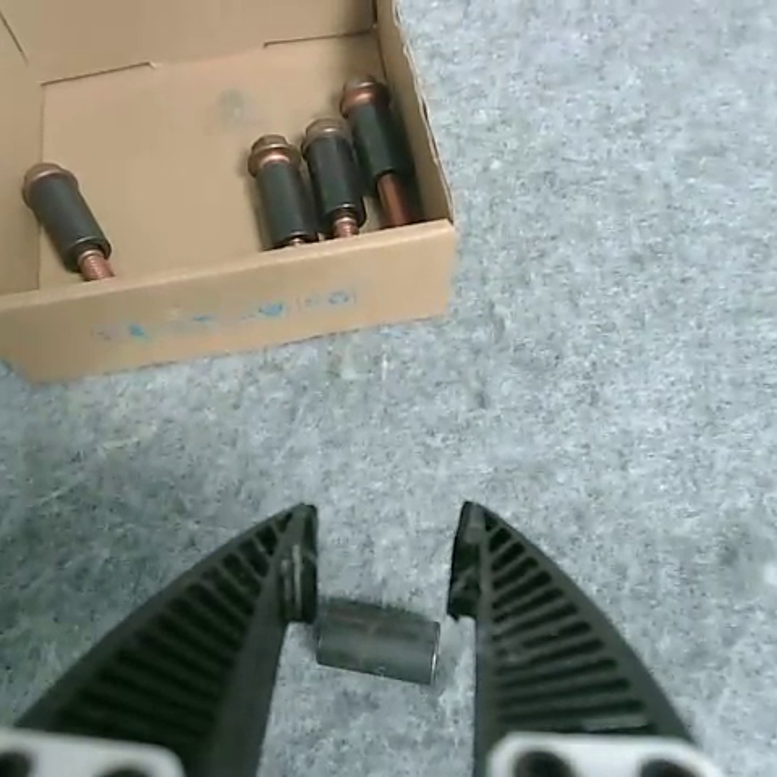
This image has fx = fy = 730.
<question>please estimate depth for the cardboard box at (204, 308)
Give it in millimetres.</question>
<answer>It's roughly 232 mm from the lens.</answer>
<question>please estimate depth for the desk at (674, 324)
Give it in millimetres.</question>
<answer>It's roughly 259 mm from the lens.</answer>
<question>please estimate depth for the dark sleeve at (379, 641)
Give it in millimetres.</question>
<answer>It's roughly 207 mm from the lens.</answer>
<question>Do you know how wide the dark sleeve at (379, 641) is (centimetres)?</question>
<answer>Just about 1.9 cm.</answer>
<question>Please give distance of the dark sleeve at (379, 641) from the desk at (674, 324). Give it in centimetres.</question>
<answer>About 15.0 cm.</answer>
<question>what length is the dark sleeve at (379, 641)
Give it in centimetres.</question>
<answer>That's around 3.6 cm.</answer>
